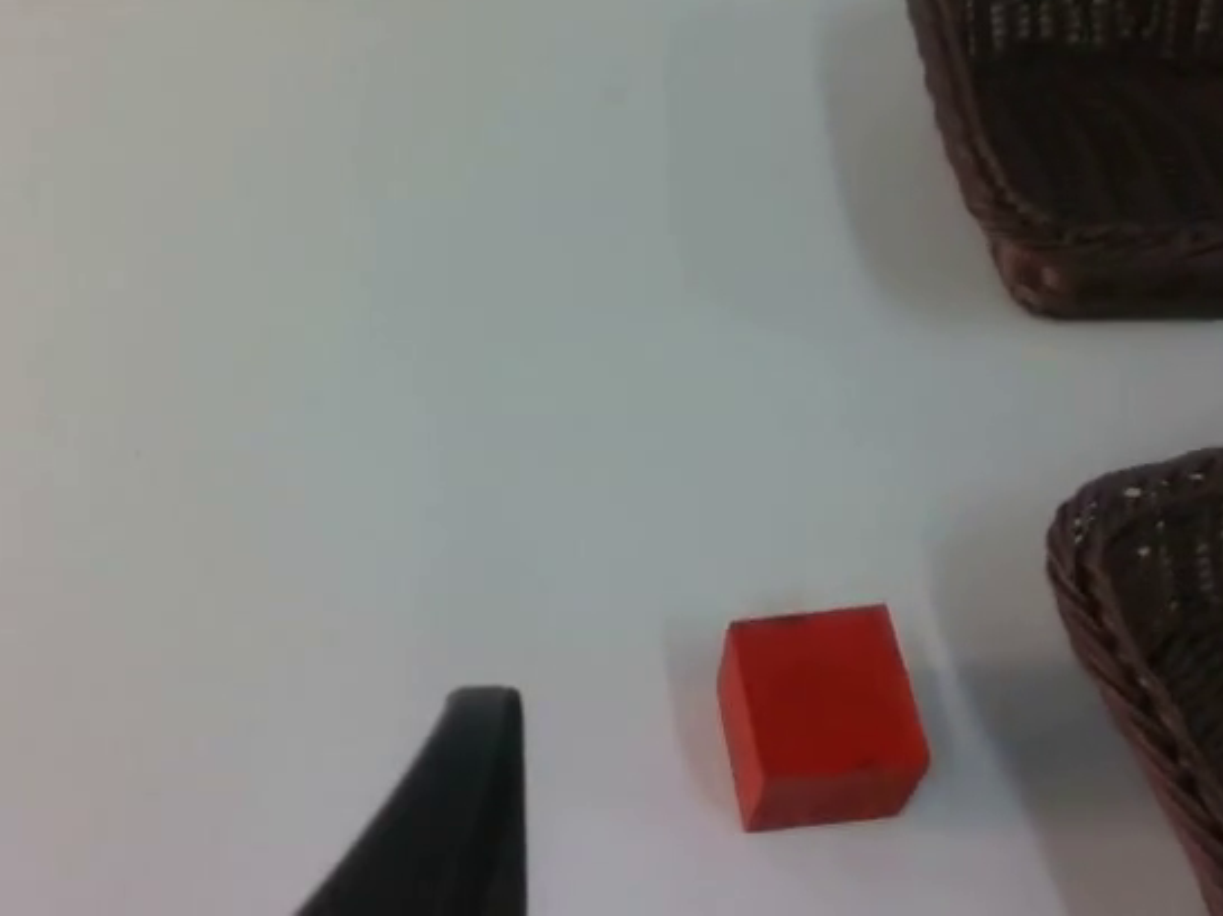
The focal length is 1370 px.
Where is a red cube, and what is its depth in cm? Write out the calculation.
Location: (818, 715)
Opposite edges: (809, 611), (835, 822)
Size in pixels = sqrt((835 - 809)**2 + (822 - 611)**2) = 213 px
Actual size ~ 6.4 cm
Depth = focal length * actual size / size in pixels = 1370 * 6.4 / 213 = 41.2 cm
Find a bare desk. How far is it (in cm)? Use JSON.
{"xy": [332, 334], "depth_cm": 53.6}
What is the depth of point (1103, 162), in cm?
56.7
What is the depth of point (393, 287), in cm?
55.1
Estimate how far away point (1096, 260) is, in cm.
46.8
